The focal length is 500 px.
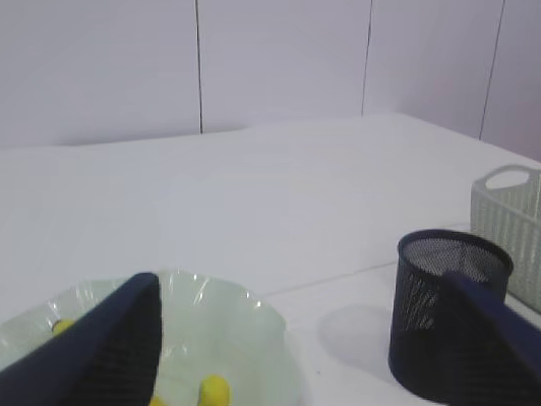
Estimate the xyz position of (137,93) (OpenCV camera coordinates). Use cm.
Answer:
(-25.1, -20.9, 95.2)

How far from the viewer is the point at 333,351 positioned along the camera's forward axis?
1.424ft

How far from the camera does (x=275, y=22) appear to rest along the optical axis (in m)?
1.000

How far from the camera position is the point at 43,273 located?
546mm

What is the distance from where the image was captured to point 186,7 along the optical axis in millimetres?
926

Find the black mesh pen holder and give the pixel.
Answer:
[416, 320]

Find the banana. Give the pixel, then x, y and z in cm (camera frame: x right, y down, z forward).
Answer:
(215, 401), at (-2.8, 10.2, 26.6)

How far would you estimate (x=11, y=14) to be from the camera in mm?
830

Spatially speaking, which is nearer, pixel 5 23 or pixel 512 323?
pixel 512 323

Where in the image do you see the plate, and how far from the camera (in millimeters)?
[237,325], 417 millimeters

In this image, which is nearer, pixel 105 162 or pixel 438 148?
pixel 105 162

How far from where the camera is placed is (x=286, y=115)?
1.084 m

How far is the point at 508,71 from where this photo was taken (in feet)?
4.100

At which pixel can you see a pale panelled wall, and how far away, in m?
(268, 41), 1.011 m

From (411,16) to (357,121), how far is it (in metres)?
0.263

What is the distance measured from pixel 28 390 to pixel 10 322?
0.349 metres

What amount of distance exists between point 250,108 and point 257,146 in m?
0.142

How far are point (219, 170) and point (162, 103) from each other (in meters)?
0.242

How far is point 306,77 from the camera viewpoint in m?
1.068

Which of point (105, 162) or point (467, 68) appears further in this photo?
point (467, 68)

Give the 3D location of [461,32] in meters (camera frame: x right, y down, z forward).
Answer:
(0.451, -0.404, 1.156)
